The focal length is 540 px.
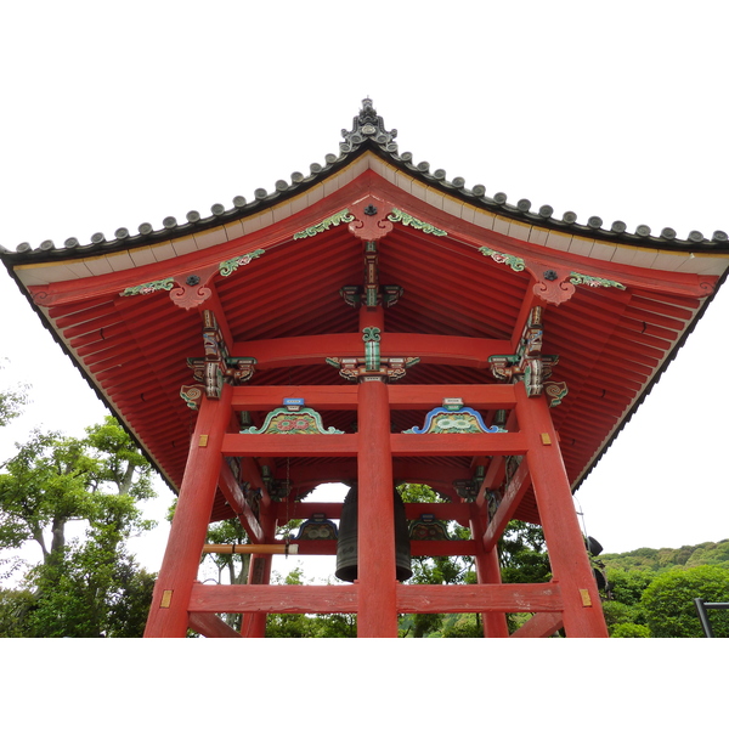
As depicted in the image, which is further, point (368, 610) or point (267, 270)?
point (267, 270)

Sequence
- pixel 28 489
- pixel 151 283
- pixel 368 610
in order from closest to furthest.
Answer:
1. pixel 368 610
2. pixel 151 283
3. pixel 28 489

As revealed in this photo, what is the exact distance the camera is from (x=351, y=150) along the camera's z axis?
19.1 feet

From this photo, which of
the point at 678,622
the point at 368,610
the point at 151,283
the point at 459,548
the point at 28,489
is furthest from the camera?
the point at 28,489

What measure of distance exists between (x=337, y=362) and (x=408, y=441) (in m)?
1.36

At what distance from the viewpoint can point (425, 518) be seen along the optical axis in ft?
29.1

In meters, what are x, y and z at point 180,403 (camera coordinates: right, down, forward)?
(-2.55, 0.55, 7.42)

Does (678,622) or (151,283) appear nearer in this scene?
(151,283)

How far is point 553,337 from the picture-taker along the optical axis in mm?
6504

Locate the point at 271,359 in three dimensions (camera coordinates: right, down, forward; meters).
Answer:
(-1.12, -0.07, 6.47)

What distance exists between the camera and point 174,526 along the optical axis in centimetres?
515

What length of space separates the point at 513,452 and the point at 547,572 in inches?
534

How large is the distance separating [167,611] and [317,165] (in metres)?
4.67

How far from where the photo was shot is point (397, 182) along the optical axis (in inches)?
238

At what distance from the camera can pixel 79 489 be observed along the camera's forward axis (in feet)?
64.5

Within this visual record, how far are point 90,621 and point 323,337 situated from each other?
13.5m

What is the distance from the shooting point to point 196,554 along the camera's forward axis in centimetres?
503

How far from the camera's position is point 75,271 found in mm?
5496

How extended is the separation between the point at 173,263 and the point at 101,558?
571 inches

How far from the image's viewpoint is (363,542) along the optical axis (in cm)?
502

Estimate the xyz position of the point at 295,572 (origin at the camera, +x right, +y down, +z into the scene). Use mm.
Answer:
(-2903, 8812, 22641)

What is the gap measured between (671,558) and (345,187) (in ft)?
139

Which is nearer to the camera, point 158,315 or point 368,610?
point 368,610
